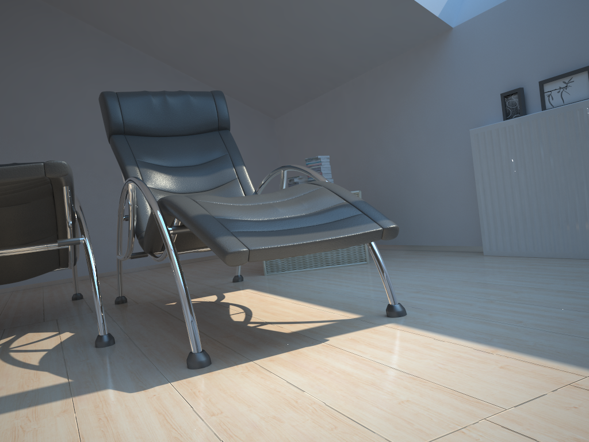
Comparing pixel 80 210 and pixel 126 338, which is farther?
pixel 80 210

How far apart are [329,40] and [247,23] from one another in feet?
2.28

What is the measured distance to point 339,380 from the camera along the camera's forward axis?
1.29m

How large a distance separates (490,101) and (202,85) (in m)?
3.37

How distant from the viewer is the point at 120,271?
2982mm

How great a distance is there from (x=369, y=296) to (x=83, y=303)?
1996 mm

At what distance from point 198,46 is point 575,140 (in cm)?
344

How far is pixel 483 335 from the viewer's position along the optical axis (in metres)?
1.51

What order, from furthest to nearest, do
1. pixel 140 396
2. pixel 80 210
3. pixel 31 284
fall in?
pixel 31 284
pixel 80 210
pixel 140 396

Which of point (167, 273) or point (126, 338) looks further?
point (167, 273)

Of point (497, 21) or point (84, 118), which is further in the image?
point (84, 118)

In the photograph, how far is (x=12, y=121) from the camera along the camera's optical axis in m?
4.77

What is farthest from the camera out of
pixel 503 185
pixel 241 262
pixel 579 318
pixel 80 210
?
pixel 503 185

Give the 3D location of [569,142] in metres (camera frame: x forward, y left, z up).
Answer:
(2.62, -1.41, 0.40)

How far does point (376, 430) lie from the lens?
0.98m

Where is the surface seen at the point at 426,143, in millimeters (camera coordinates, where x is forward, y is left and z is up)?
(3743, -969, 572)

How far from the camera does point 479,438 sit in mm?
901

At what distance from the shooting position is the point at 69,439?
112cm

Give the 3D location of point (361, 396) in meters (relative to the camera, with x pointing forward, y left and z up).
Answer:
(1.16, -0.15, -0.40)

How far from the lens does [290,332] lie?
184 centimetres

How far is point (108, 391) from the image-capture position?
4.68 feet

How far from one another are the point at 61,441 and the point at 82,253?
4190 mm

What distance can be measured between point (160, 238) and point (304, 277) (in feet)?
3.98
